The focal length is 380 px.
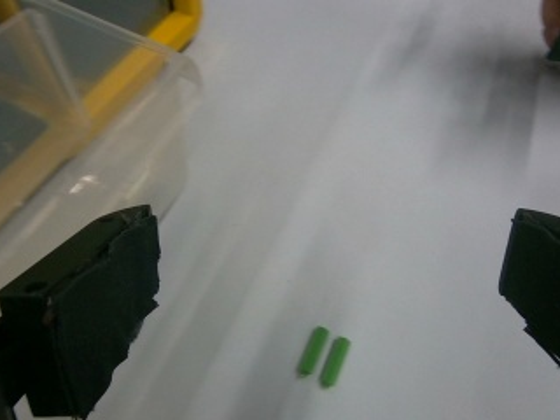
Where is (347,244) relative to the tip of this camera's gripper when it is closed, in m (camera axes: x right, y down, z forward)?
(0.027, 0.013, 0.115)

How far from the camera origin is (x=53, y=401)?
0.063m

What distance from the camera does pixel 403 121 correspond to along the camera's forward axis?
0.932ft

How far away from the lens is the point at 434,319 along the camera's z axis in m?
0.210

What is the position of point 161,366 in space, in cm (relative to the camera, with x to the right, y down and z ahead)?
(-5.7, 7.6, 18.5)

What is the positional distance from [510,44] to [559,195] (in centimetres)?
16.8

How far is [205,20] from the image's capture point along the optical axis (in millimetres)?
321

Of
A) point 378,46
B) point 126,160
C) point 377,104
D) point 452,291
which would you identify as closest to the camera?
point 126,160

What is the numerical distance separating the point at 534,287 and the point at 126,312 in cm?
8.5

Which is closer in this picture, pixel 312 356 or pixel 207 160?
pixel 312 356

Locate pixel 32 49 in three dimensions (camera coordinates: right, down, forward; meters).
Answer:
(-0.105, -0.068, 0.164)

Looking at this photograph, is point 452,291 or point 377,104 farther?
point 377,104

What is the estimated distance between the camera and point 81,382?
65 millimetres

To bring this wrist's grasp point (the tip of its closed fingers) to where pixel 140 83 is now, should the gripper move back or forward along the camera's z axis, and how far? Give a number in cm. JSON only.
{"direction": "forward", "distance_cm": 5.2}

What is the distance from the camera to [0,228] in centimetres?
20.4

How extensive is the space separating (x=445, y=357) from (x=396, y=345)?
0.027 metres

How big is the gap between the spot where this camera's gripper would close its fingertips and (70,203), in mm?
77

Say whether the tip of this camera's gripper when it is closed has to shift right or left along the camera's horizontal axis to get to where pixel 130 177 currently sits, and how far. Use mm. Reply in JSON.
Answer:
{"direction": "left", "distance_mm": 64}

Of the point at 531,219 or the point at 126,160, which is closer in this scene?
the point at 531,219

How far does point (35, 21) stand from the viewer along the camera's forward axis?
0.517 feet

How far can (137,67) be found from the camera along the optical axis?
0.159 m

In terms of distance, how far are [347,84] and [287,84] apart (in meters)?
0.048

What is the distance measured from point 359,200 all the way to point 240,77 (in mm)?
133

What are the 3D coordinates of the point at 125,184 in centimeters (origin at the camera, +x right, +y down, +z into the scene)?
(-5.2, -0.9, 13.0)

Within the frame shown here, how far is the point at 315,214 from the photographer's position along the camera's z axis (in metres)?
0.237

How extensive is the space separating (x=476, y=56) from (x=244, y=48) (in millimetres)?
207

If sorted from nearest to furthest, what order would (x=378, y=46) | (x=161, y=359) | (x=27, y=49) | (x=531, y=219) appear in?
(x=531, y=219), (x=27, y=49), (x=161, y=359), (x=378, y=46)
